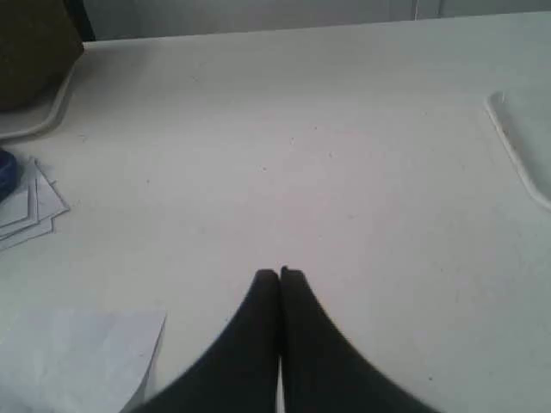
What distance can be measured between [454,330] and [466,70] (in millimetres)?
367

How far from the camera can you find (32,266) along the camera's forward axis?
1.079 feet

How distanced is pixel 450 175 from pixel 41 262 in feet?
1.13

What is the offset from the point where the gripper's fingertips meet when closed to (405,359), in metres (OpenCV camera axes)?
(0.076, 0.069, 0.131)

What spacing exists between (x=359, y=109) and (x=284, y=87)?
0.345ft

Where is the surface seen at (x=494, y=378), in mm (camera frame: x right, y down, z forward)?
(123, 106, 238)

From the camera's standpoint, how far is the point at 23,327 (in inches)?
11.29

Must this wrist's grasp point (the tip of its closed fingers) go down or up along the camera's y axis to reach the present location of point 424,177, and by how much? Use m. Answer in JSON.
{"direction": "up", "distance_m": 0.041}

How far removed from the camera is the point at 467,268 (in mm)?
299

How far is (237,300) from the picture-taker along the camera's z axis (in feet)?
0.95

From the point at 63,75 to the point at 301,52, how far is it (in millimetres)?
324

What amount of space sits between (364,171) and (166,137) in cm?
21.6

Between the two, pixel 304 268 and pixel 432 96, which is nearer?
pixel 304 268

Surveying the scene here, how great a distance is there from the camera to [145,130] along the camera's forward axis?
475 mm

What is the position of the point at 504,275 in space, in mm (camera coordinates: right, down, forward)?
(157, 60, 292)

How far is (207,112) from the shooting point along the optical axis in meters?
0.49

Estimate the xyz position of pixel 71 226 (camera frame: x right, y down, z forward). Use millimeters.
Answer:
(-171, 33, 361)

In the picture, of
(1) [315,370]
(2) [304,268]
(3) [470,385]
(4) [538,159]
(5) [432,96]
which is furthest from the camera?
(5) [432,96]

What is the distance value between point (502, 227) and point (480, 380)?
131 mm

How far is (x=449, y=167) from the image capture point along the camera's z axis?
0.39 meters

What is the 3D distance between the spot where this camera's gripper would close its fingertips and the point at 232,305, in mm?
177

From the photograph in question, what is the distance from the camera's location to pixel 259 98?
20.14 inches

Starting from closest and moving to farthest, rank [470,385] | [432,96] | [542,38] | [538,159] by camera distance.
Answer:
[470,385] < [538,159] < [432,96] < [542,38]

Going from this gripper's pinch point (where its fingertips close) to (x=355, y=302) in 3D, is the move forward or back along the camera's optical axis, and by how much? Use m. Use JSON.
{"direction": "forward", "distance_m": 0.163}

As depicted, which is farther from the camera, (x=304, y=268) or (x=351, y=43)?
(x=351, y=43)

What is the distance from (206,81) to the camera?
556 mm

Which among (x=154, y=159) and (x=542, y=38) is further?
(x=542, y=38)
